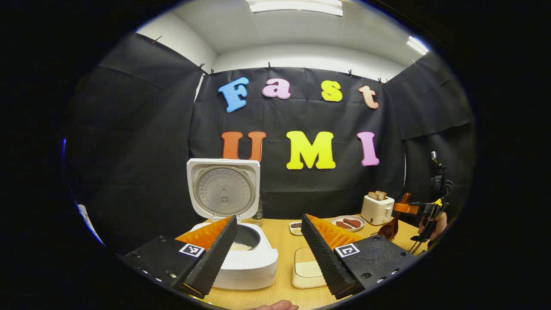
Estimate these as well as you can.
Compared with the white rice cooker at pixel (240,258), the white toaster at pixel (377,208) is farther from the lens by 29 cm.
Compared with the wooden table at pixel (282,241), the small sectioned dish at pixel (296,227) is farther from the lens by 13 cm.
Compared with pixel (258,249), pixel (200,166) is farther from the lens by 13 cm.
